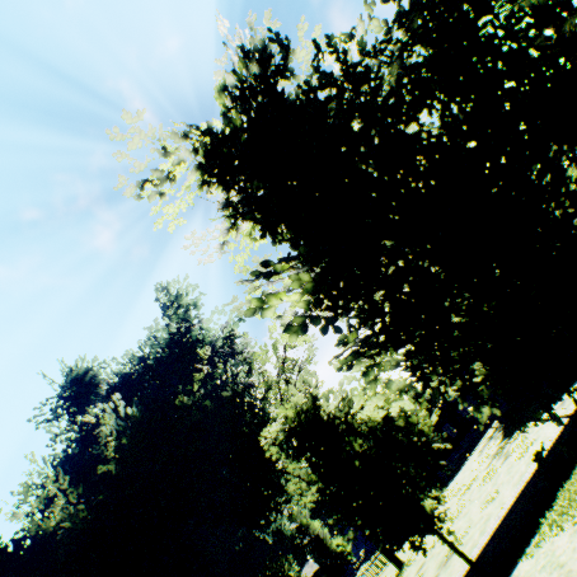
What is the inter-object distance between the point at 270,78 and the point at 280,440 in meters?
9.57

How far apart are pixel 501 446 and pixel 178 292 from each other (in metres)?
33.8

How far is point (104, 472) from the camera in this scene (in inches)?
1383

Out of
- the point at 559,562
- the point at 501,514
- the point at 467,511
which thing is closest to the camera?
the point at 559,562

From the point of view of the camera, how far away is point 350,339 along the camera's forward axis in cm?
482

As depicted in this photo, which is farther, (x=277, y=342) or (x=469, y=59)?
(x=277, y=342)

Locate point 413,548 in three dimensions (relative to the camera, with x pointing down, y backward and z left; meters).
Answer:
(6.78, -10.19, -3.23)

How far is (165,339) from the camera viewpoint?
4071 centimetres

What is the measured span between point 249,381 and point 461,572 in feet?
102

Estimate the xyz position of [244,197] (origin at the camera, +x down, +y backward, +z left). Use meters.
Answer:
(-1.25, -5.80, 0.64)

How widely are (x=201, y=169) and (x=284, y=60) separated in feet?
5.40

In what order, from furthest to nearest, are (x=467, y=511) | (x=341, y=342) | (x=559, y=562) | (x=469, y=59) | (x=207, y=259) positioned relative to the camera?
1. (x=467, y=511)
2. (x=559, y=562)
3. (x=207, y=259)
4. (x=341, y=342)
5. (x=469, y=59)

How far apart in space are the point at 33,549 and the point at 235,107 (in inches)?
1340

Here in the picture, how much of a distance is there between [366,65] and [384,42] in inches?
35.5

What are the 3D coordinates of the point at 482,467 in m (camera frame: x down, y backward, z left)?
(12.91, -28.96, -13.84)

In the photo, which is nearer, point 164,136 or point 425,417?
point 164,136

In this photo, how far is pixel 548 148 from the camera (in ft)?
12.1

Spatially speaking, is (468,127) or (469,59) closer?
(469,59)

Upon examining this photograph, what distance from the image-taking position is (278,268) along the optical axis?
413 cm

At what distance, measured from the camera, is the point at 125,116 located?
468cm

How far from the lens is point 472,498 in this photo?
23.5 meters

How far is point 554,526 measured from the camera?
10690 mm

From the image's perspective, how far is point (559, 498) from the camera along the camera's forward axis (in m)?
11.9
